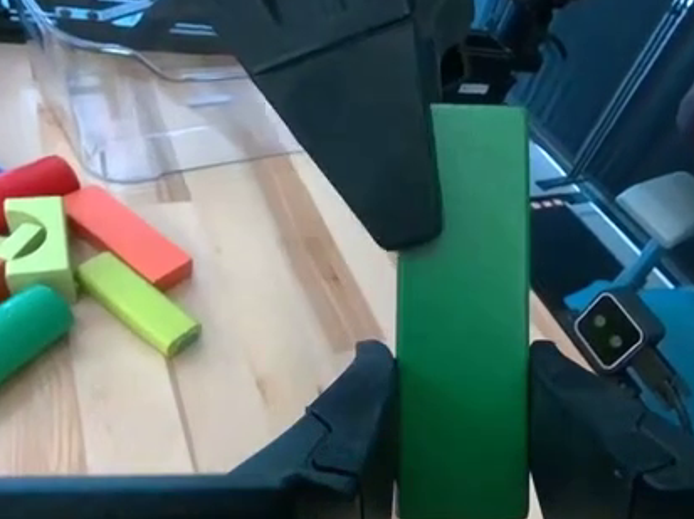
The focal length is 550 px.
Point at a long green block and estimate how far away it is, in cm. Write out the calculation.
Position in the image: (462, 304)
Endpoints: (397, 312), (528, 313)
Size in pixels = √((528 - 397)² + (313 - 312)²) = 131 px
Real size ≈ 2.3 cm
Depth = focal length × real size / size in pixels = 550 × 2.3 / 131 = 9.7 cm
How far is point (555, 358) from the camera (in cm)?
9.5
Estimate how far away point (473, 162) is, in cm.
9.6
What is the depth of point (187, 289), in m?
0.339
